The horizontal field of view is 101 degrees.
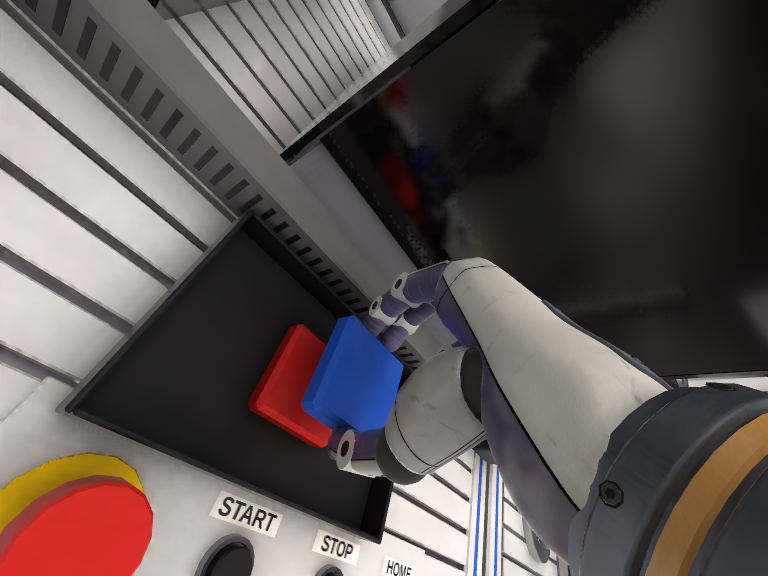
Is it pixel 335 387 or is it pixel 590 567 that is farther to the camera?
pixel 335 387

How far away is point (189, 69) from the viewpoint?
0.545 feet

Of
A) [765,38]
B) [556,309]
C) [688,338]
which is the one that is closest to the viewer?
[556,309]

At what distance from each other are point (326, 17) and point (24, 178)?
0.360 m

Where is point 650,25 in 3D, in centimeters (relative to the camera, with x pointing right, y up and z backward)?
(11.8, 11.6, -14.1)

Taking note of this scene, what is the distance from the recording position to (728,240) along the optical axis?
0.653ft

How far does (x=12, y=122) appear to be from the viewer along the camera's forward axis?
138 mm

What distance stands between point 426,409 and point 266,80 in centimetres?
29.0

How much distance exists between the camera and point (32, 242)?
0.134 metres

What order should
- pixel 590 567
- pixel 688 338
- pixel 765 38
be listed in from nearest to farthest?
pixel 590 567, pixel 765 38, pixel 688 338

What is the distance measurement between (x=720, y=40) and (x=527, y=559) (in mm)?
575

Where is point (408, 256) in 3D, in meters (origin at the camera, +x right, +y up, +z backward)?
(0.022, 0.028, -0.279)

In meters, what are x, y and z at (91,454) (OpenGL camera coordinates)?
(-0.120, -0.068, -0.130)

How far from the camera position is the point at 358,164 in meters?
0.227

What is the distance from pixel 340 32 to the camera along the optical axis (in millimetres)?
381

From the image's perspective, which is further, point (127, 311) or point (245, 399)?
point (245, 399)

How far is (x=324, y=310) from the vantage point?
250mm

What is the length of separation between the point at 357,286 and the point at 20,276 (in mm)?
165

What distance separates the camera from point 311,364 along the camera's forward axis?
0.210m

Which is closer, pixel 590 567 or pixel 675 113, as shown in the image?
pixel 590 567

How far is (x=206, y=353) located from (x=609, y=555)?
7.17 inches

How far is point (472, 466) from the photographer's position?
383 mm

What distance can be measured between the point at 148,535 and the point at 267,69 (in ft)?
1.031
